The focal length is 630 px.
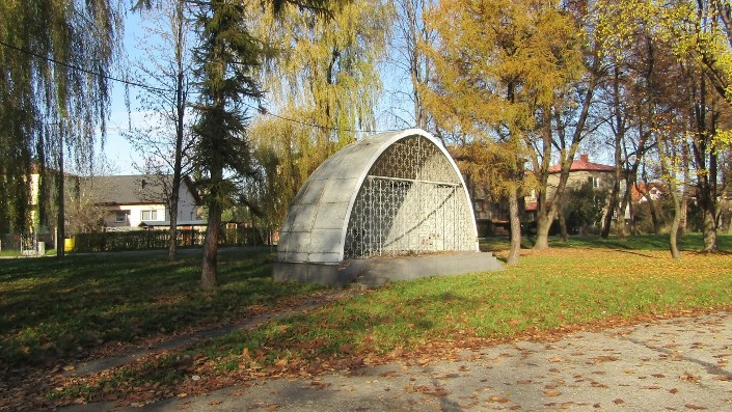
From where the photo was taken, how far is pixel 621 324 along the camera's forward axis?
1037cm

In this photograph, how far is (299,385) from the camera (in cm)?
691

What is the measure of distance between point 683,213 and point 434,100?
33721mm

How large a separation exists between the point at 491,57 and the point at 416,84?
3.42 metres

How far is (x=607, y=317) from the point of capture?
11028mm

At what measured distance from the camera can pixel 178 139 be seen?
86.1 ft

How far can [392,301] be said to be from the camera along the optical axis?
12.9 metres

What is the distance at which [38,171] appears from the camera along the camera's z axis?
16555 mm

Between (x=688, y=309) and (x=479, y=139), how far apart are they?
1165cm

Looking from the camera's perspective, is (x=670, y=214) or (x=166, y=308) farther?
(x=670, y=214)

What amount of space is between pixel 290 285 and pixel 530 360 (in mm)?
9023

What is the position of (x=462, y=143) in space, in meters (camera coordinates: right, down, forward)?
(3.62, -2.34, 23.54)

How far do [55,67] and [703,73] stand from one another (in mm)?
22755

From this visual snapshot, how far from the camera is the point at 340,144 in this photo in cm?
2655

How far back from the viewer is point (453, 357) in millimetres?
8129

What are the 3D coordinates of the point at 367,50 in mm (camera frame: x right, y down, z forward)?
(43, -6830, 27396)

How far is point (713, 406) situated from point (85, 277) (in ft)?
58.5

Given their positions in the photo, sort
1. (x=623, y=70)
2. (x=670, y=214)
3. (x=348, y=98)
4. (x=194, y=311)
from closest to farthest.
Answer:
(x=194, y=311)
(x=348, y=98)
(x=623, y=70)
(x=670, y=214)

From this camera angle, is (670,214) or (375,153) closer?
(375,153)

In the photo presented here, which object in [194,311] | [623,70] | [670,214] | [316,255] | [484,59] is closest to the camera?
[194,311]

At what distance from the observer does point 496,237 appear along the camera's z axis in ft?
166

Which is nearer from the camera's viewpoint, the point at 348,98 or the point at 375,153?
the point at 375,153

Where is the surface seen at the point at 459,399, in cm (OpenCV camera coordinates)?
(92, 189, 621)
